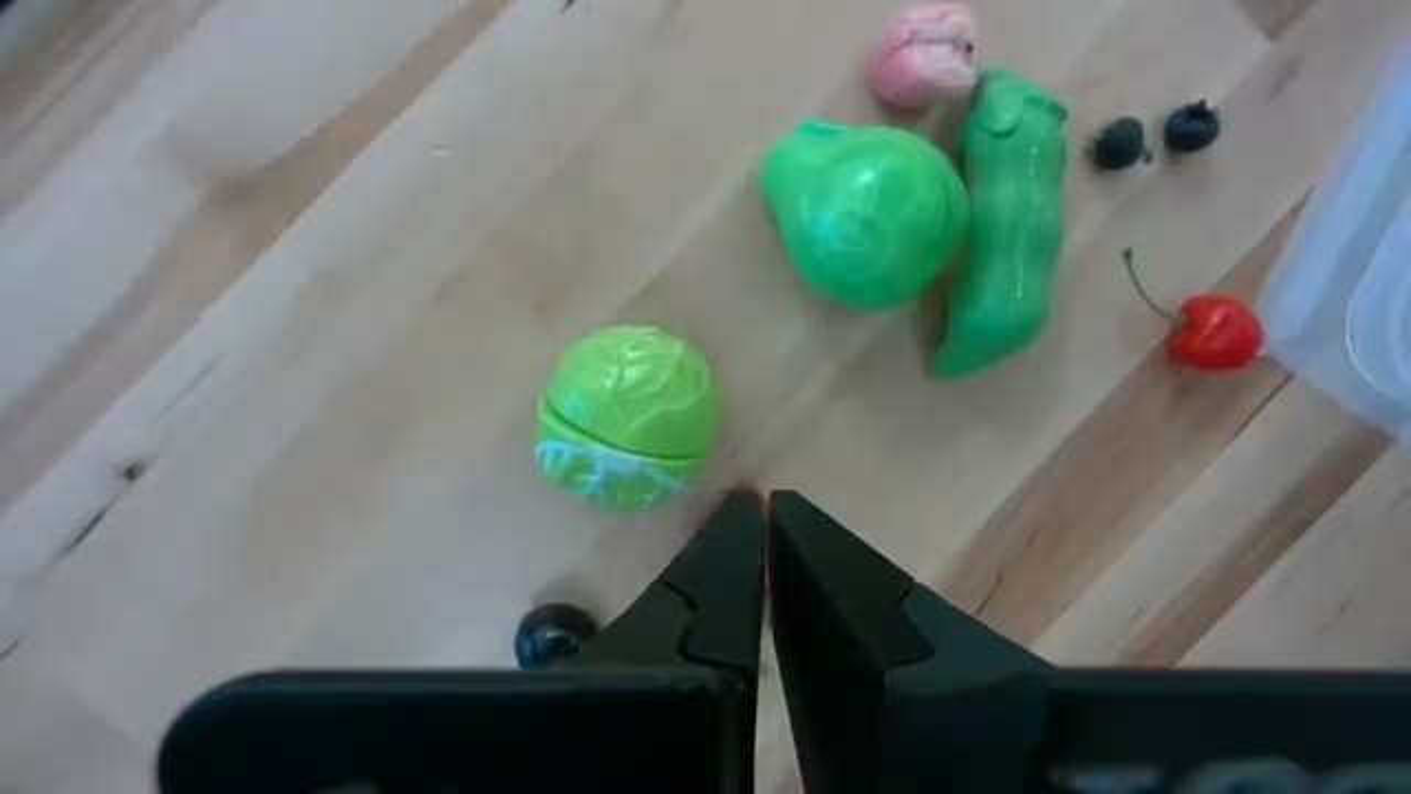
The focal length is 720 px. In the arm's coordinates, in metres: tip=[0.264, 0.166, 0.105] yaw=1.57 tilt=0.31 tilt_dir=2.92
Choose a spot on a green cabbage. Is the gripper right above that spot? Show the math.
Green cabbage: pixel (629, 415)
Spot straight below the gripper: (718, 446)
Error right in the picture ≈ -0.026 m
Error up in the picture ≈ 0.013 m
Picture right, in the arm's axes = (cos(yaw), sin(yaw)) = (cos(1.57), sin(1.57)) = (0.001, 1.000)
Picture up, in the arm's axes = (-sin(yaw), cos(yaw)) = (-1.000, 0.001)
Move = error right × picture right + error up × picture up = -0.026 × (0.001, 1.000) + 0.013 × (-1.000, 0.001) = (-0.013, -0.026) m
New position = tip + move = (0.264, 0.166) + (-0.013, -0.026) = (0.251, 0.140) m
Distance to move = √((-0.013)² + (-0.026)²) = 0.029 m
Lined up (within 0.02 m)? 0.029 ≥ 0.02, so no
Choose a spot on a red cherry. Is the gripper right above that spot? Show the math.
Red cherry: pixel (1213, 331)
Spot straight below the gripper: (718, 446)
Error right in the picture ≈ 0.152 m
Error up in the picture ≈ 0.036 m
Picture right, in the arm's axes = (cos(yaw), sin(yaw)) = (cos(1.57), sin(1.57)) = (0.001, 1.000)
Picture up, in the arm's axes = (-sin(yaw), cos(yaw)) = (-1.000, 0.001)
Move = error right × picture right + error up × picture up = 0.152 × (0.001, 1.000) + 0.036 × (-1.000, 0.001) = (-0.036, 0.152) m
New position = tip + move = (0.264, 0.166) + (-0.036, 0.152) = (0.228, 0.318) m
Distance to move = √((-0.036)² + 0.152²) = 0.156 m
Lined up (within 0.02 m)? 0.156 ≥ 0.02, so no
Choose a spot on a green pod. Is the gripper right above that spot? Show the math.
Green pod: pixel (1004, 221)
Spot straight below the gripper: (718, 446)
Error right in the picture ≈ 0.079 m
Error up in the picture ≈ 0.066 m
Picture right, in the arm's axes = (cos(yaw), sin(yaw)) = (cos(1.57), sin(1.57)) = (0.001, 1.000)
Picture up, in the arm's axes = (-sin(yaw), cos(yaw)) = (-1.000, 0.001)
Move = error right × picture right + error up × picture up = 0.079 × (0.001, 1.000) + 0.066 × (-1.000, 0.001) = (-0.066, 0.079) m
New position = tip + move = (0.264, 0.166) + (-0.066, 0.079) = (0.198, 0.245) m
Distance to move = √((-0.066)² + 0.079²) = 0.103 m
Lined up (within 0.02 m)? 0.103 ≥ 0.02, so no
